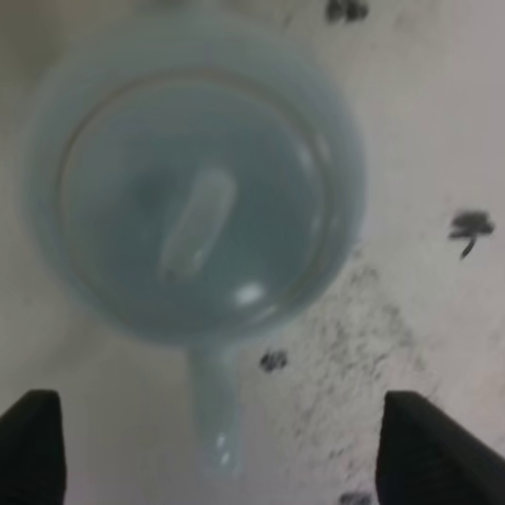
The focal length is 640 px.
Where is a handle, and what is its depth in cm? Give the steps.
Pixel: (214, 388)
Endpoints: (194, 413), (237, 409)
Apparent size = √((237 - 194)² + (413 - 409)²) = 43 px
Real size ≈ 1.4 cm
Depth = focal length · real size / apparent size = 640 · 1.4 / 43 = 20.8 cm
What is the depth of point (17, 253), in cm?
18.7
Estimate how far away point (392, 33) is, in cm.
17.2
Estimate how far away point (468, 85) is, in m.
0.177
